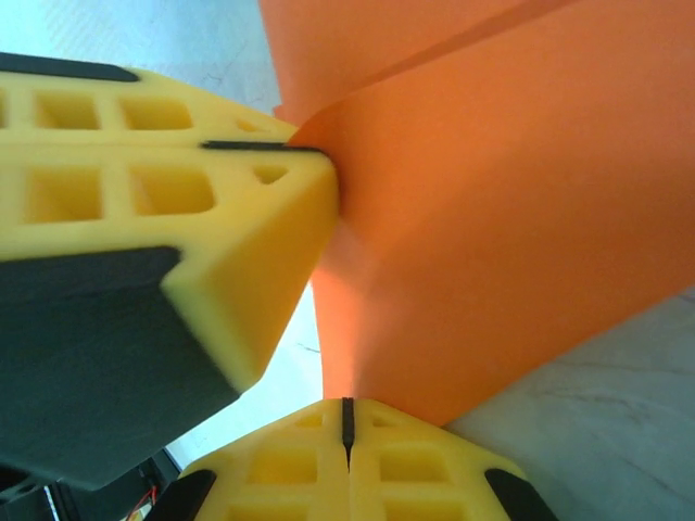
[request] Can you see whether the spot at pixel (89, 249) or the spot at pixel (424, 461) is farther from the camera?
[reply] The spot at pixel (424, 461) is further.
[request] What's the 3D distance the spot at pixel (424, 461) to the spot at pixel (125, 502)?
[reply] I get 37.7 cm.
[request] Tell me the depth offset from the spot at pixel (36, 348) to the spot at pixel (125, 502).
[reply] That's about 30.5 cm.
[request] camera to the spot at pixel (60, 504) longer than camera to the spot at pixel (189, 366)?
[reply] Yes.
[request] What is the distance between the camera and the spot at pixel (139, 357)?
[reply] About 5.1 cm.
[request] Checking: how far is the spot at pixel (139, 357) from the spot at pixel (36, 348)?
[reply] That's roughly 1.1 cm.
